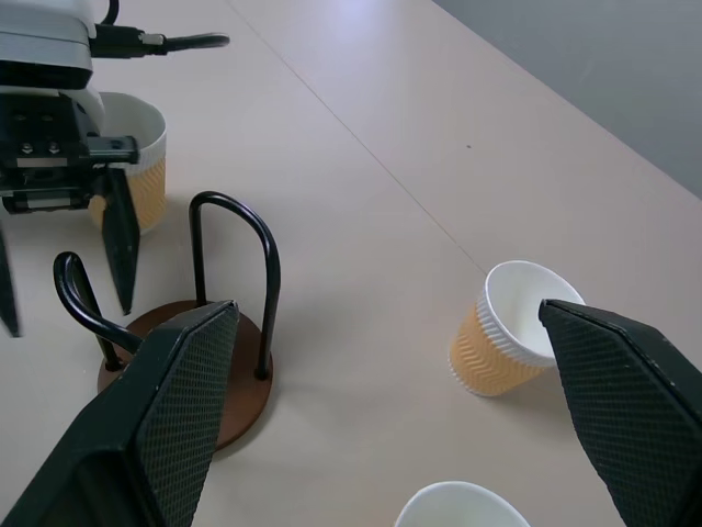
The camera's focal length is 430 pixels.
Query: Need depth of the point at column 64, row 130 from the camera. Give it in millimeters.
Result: Depth: 186 mm.
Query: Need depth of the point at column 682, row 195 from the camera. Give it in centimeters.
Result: Estimated at 54.7 cm.
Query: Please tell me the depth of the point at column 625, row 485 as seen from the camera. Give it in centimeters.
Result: About 7.2 cm.
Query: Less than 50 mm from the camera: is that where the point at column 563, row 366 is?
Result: no
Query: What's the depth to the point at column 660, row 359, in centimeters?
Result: 6.9 cm.
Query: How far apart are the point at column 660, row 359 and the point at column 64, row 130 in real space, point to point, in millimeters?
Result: I get 222 mm.
